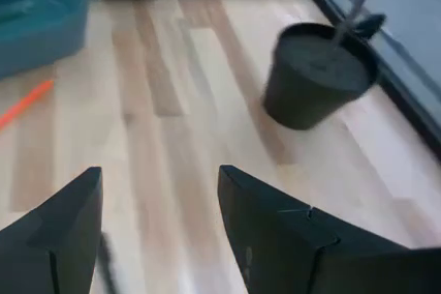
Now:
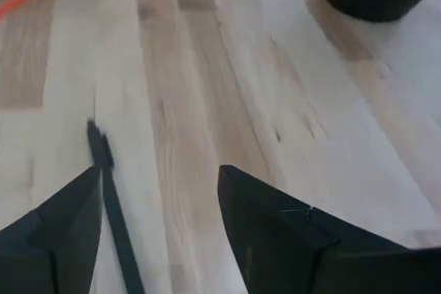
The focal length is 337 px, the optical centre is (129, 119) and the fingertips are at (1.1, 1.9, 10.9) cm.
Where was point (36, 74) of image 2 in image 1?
[46, 176]
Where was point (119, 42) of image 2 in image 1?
[109, 147]
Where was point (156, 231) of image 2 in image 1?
out of view
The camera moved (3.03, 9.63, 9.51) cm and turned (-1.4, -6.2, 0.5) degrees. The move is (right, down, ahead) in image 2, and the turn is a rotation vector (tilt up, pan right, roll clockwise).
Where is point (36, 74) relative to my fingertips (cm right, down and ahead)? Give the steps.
Match in image 1: (46, 176)
Lens distortion: small
Corrected for the turn = (46, 176) rotated by (1.4, 6.2, -0.5) degrees = (85, 167)
Parallax in y = 167 - 74 = 93 px
Pixels from centre = 167 - 119 = 48 px
Depth = (focal length × move down - pixels from centre × move ahead) / parallax = (337 × 9.63 - 48 × 9.51) / 93 = (3245.31 - 456.48) / 93 = 2788.83 / 93 = 30.0 cm
Right of the camera = (x - centre x) × depth / focal length = (36 - 129) × 30.0 / 337 = -8.3 cm
Down from the camera = (y - centre y) × depth / focal length = (74 - 119) × 30.0 / 337 = -4.0 cm
Offset = (right, down, depth) - fingertips = (-8.3, -4.0, 30.0) - (1.1, 1.9, 10.9) = (-9.4, -5.9, 19.1) cm
Would the fingertips close on that exact spot? no
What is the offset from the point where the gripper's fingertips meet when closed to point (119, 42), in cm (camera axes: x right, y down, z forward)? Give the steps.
Match in image 1: (109, 147)
Lens distortion: small
Corrected for the turn = (109, 147) rotated by (1.4, 6.2, -0.5) degrees = (146, 139)
Parallax in y = 139 - 42 = 97 px
Pixels from centre = 139 - 119 = 20 px
Depth = (focal length × move down - pixels from centre × move ahead) / parallax = (337 × 9.63 - 20 × 9.51) / 97 = (3245.31 - 190.2) / 97 = 3055.11 / 97 = 31.5 cm
Right of the camera = (x - centre x) × depth / focal length = (119 - 129) × 31.5 / 337 = -0.9 cm
Down from the camera = (y - centre y) × depth / focal length = (42 - 119) × 31.5 / 337 = -7.2 cm
Offset = (right, down, depth) - fingertips = (-0.9, -7.2, 31.5) - (1.1, 1.9, 10.9) = (-2.0, -9.1, 20.6) cm
Would the fingertips close on that exact spot? no
